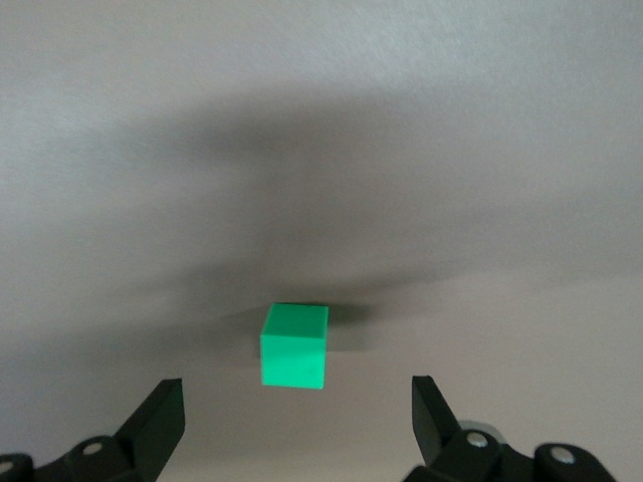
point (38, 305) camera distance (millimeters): 254
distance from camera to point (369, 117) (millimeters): 199
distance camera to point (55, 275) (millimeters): 245
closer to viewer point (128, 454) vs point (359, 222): point (128, 454)
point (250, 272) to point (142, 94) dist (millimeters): 113
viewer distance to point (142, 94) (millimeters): 201
